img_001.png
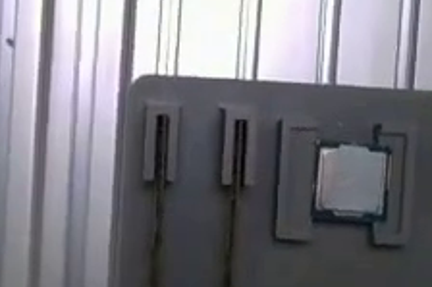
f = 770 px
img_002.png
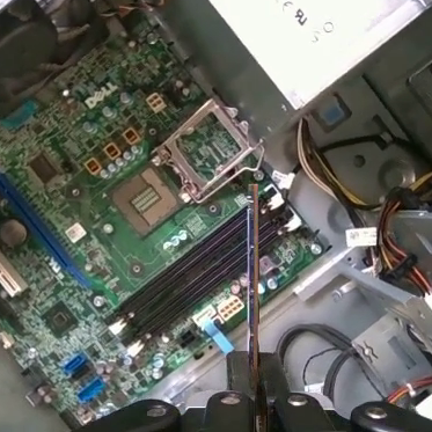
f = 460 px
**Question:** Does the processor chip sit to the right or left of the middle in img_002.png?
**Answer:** left

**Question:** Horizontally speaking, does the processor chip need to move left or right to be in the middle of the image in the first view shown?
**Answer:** left

